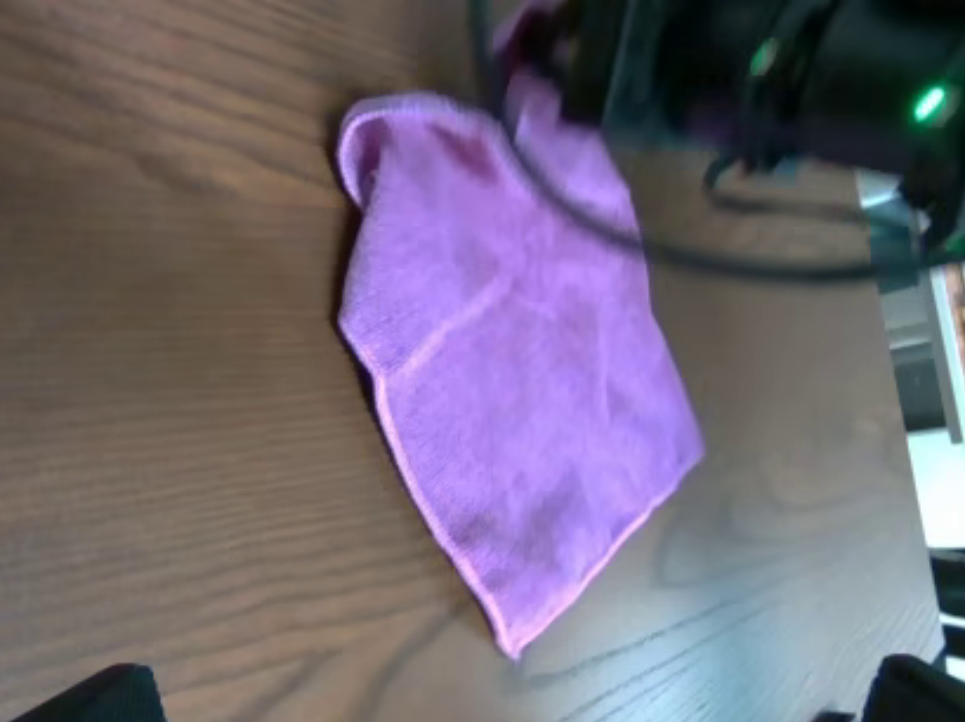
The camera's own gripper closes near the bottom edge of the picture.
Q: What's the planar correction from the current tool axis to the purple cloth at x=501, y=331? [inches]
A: 0.1 inches right / 2.3 inches down
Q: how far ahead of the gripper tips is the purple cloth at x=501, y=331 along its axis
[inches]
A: 12.2 inches
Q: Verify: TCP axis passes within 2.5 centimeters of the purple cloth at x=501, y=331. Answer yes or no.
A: no
